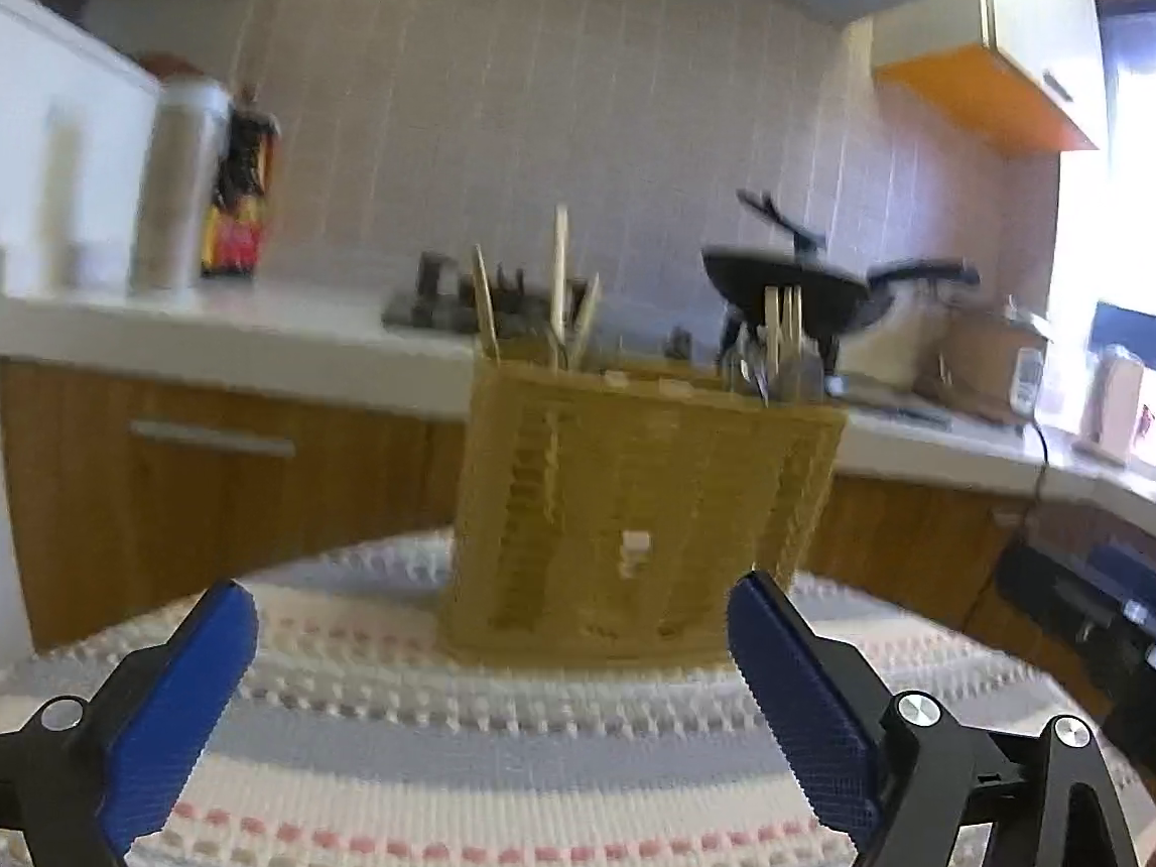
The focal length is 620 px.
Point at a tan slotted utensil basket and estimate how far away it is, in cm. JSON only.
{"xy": [636, 514], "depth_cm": 26.8}
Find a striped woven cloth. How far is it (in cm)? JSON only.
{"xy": [475, 817], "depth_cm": 19.3}
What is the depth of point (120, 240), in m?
0.63
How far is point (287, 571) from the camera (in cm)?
33.2
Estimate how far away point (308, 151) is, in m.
0.94
